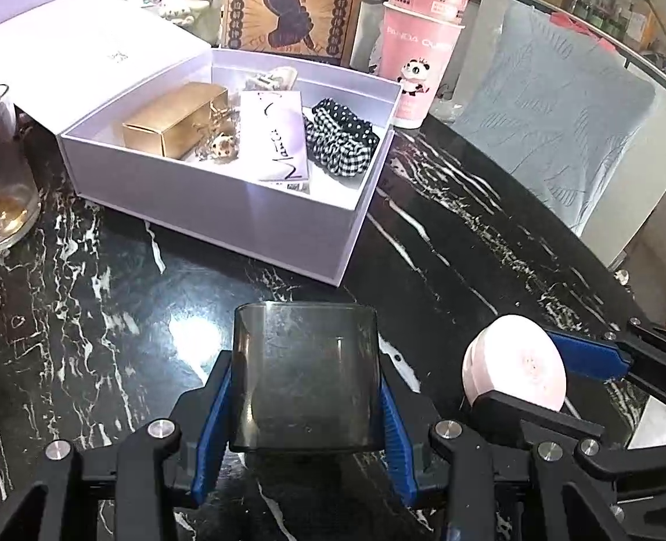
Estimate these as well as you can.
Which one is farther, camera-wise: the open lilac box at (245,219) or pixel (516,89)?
Pixel (516,89)
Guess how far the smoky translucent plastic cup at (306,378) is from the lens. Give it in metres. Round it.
Approximately 0.09 meters
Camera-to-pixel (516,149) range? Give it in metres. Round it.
Approximately 0.74 meters
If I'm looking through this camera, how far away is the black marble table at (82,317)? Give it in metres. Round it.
Approximately 0.17 meters
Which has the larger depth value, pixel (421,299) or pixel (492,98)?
Pixel (492,98)
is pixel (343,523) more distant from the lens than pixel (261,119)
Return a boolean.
False
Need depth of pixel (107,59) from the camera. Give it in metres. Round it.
Approximately 0.24 meters
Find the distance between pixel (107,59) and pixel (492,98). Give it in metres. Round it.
Approximately 0.83 meters
